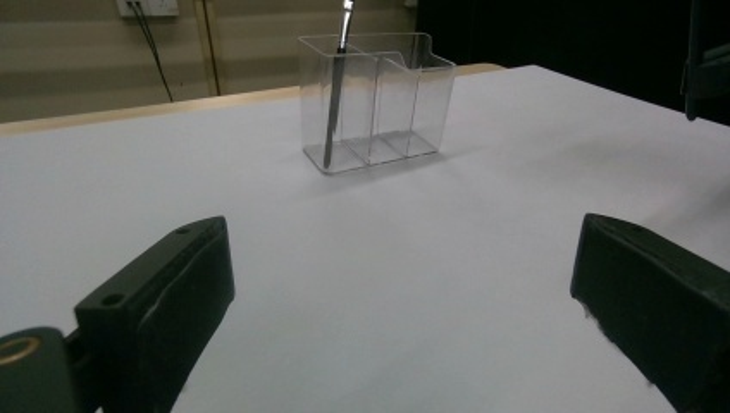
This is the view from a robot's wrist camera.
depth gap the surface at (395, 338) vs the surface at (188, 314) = 5.0 inches
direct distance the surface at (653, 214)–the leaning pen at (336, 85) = 11.1 inches
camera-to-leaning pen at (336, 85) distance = 10.9 inches
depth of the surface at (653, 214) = 12.2 inches
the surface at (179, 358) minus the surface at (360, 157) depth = -10.2 inches
